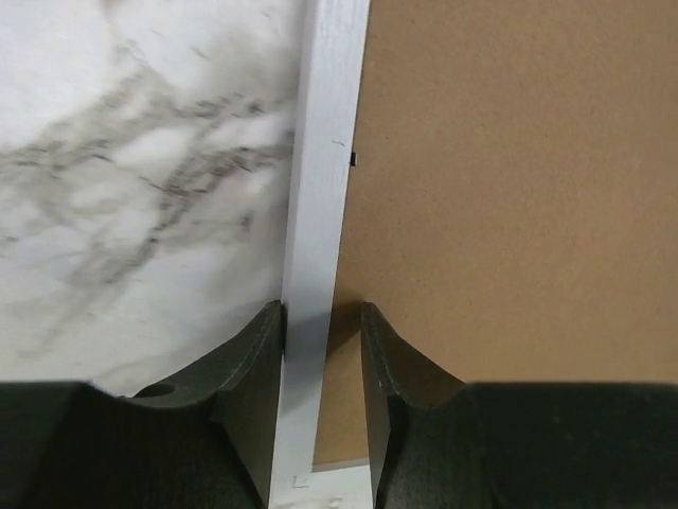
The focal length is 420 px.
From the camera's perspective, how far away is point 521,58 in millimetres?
140

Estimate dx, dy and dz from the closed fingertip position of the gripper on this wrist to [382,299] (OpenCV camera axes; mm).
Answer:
(22, -4, 10)

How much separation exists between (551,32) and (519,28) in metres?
0.01

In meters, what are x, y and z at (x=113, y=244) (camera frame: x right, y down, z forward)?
(-0.072, -0.005, 0.130)

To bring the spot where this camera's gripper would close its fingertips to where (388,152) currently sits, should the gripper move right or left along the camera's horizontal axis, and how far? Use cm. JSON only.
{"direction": "right", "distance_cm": 2.2}

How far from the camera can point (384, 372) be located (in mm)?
86

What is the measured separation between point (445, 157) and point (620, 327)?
131mm

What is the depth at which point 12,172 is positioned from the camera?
0.12 metres

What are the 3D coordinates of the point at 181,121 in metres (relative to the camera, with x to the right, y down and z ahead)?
(-0.048, -0.041, 0.124)

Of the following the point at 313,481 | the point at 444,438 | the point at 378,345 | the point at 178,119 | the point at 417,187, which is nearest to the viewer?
the point at 444,438

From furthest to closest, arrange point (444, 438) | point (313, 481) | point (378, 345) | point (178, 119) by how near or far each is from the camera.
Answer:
point (313, 481) > point (178, 119) > point (378, 345) > point (444, 438)

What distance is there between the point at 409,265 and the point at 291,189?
0.05 meters

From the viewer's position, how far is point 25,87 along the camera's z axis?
110 millimetres

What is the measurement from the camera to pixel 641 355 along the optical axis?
211 mm

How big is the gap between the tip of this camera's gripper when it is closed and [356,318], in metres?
0.02

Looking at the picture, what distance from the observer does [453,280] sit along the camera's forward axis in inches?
6.45

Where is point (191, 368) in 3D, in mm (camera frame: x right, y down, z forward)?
(-32, 23, 87)

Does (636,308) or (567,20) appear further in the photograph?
(636,308)

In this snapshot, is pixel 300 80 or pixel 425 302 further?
pixel 425 302

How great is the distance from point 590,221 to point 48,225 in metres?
0.20

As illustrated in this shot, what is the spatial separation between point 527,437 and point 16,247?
0.14 metres

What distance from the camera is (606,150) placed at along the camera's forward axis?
0.530 ft

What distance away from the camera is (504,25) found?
135 millimetres

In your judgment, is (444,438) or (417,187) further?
(417,187)

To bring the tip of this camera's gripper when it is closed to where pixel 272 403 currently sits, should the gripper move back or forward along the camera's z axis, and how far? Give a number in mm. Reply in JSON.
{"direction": "back", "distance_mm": 47}

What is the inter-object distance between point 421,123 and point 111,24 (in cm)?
9.4

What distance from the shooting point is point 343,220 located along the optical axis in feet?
0.46
